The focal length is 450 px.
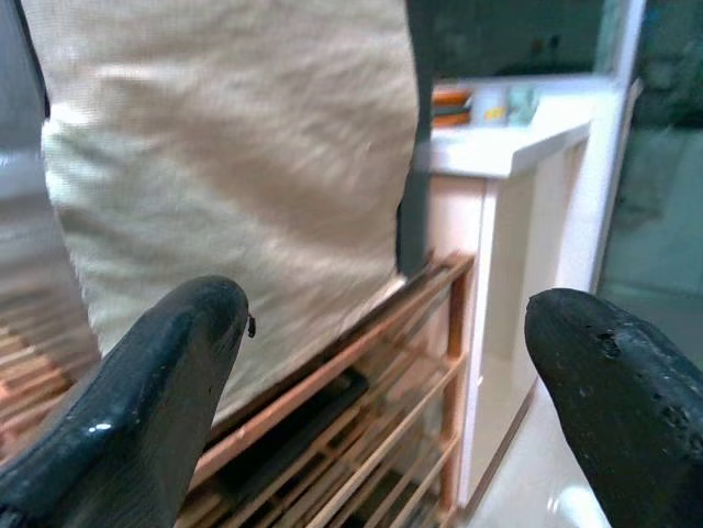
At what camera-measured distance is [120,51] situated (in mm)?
242

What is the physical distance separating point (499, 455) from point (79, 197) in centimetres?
109.3

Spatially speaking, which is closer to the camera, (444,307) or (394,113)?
(394,113)

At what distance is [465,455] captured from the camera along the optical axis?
0.861 m

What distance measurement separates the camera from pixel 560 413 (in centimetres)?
8.9

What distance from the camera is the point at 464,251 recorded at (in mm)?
723

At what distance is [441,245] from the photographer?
2.451 feet

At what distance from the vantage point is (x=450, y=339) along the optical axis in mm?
769

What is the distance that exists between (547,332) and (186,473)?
7.3cm

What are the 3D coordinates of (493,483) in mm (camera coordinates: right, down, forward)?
(338, 524, 1033)

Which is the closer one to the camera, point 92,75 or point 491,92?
point 92,75

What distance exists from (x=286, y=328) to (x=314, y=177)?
13.0 centimetres

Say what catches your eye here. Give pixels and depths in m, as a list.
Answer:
- rack [363, 407]: 0.685 m
- cloth [241, 154]: 0.310 m

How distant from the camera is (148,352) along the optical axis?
65 mm

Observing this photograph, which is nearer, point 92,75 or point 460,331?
point 92,75

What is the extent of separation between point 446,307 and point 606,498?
681mm

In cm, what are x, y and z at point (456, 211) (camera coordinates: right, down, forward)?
(17.1, -7.4, 71.0)

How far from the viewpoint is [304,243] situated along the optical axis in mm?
384
